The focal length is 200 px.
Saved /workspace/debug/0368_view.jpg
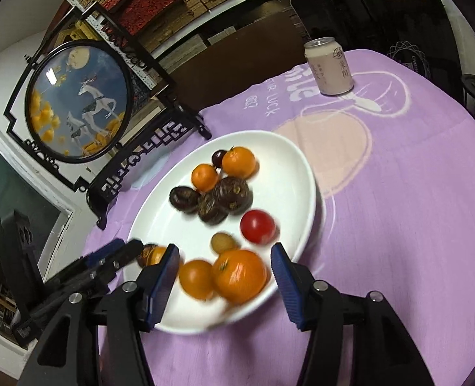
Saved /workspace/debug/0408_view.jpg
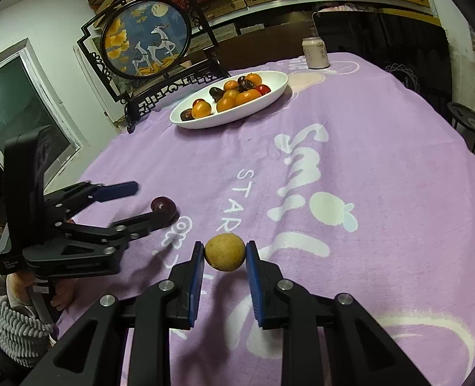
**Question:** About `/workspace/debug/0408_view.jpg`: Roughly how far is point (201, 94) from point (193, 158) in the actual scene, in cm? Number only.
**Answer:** 26.6

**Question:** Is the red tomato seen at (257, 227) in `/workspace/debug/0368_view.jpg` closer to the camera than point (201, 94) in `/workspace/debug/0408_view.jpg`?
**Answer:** yes

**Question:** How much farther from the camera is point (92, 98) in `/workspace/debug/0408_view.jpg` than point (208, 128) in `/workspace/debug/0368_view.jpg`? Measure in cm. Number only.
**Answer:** 69.4

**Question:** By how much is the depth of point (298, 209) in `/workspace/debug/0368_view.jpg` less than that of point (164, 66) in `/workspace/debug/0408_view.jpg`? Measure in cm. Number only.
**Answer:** 36.6

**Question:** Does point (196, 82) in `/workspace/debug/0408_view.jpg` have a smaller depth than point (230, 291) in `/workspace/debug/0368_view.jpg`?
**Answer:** no

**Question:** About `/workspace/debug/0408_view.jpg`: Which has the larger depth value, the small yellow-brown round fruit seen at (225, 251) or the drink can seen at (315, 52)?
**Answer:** drink can

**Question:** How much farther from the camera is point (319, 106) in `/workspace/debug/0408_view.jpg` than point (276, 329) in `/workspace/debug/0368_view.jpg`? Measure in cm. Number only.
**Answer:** 14.1

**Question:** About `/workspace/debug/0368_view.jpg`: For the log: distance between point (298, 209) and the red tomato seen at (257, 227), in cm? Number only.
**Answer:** 4.0

